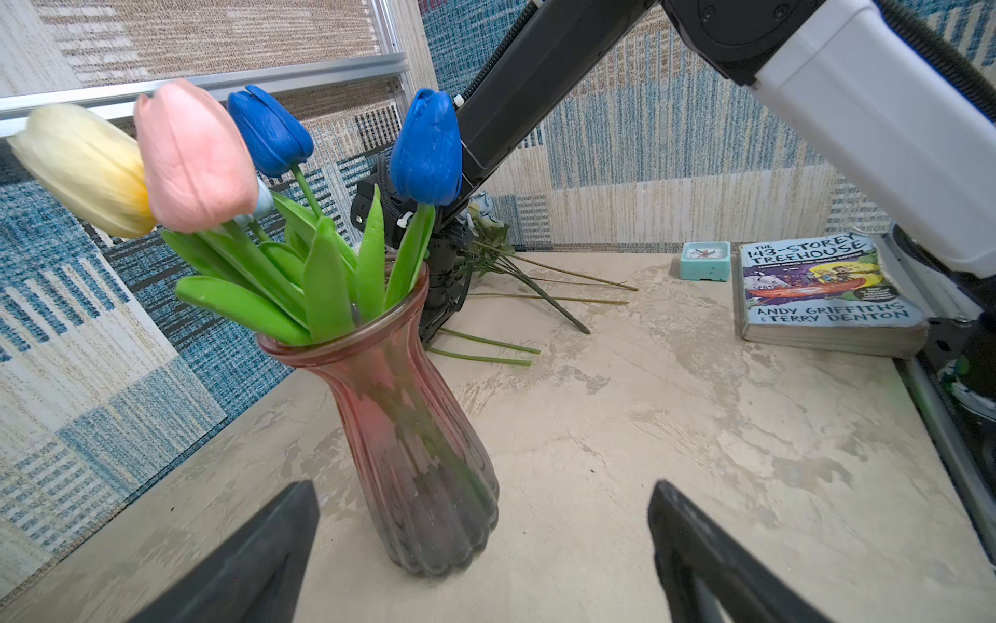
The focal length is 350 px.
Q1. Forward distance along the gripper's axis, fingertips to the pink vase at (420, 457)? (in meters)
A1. 0.098 m from the fingertips.

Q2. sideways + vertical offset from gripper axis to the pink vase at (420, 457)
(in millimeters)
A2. Move the gripper 36 mm left and 97 mm down.

